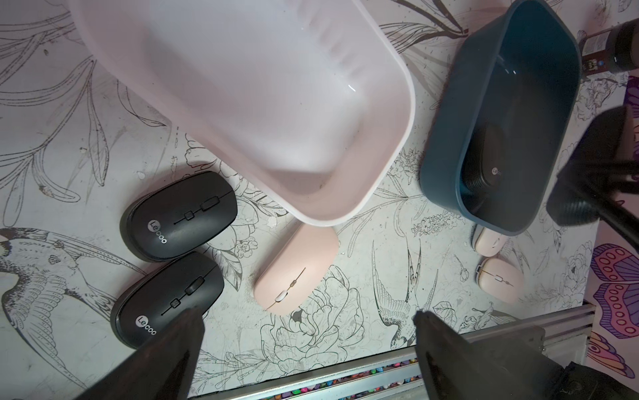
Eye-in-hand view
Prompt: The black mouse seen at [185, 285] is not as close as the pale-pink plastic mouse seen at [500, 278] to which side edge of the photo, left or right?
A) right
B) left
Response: A

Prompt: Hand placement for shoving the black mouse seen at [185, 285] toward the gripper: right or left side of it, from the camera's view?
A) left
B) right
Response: A

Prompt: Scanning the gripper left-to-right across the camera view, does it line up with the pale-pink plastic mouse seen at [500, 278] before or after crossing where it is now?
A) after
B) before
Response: A

